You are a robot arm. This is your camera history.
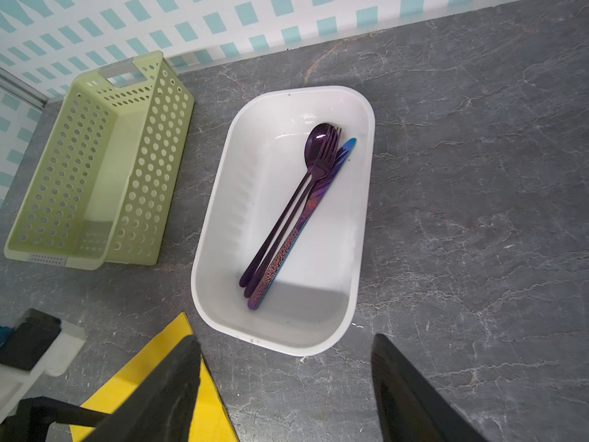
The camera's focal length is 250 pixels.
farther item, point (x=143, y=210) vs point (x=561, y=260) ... point (x=143, y=210)
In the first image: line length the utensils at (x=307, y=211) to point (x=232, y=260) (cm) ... 10.5
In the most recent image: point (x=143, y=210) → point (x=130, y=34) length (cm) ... 34.6
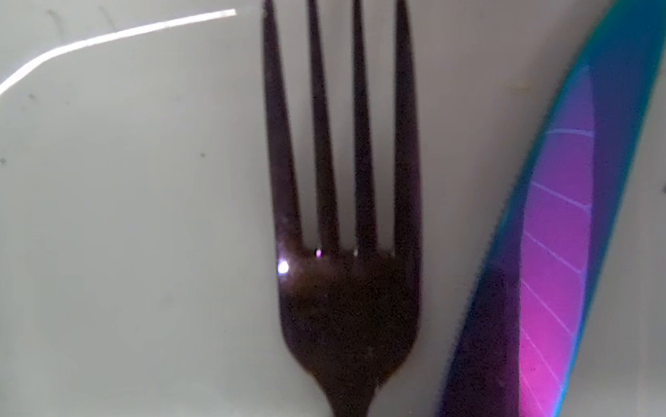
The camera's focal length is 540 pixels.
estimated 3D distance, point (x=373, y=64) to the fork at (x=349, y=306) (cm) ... 3.6
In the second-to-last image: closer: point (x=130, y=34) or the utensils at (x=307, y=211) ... utensils at (x=307, y=211)
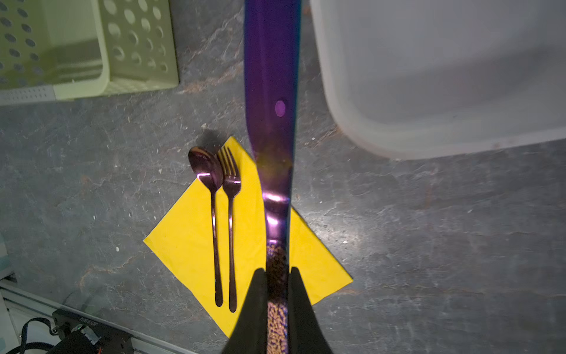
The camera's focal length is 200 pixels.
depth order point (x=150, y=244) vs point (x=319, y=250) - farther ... point (x=150, y=244)
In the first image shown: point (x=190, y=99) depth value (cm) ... 40.0
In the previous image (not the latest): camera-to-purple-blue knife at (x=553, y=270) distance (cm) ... 8.2
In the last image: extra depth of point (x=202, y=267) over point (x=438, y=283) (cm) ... 7.8
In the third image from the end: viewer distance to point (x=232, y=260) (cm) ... 29.5
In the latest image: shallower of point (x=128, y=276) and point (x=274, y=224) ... point (x=274, y=224)
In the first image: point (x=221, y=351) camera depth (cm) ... 29.1
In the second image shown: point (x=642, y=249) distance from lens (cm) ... 8.4
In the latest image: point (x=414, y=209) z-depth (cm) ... 18.4
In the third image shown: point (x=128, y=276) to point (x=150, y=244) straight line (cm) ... 9.9
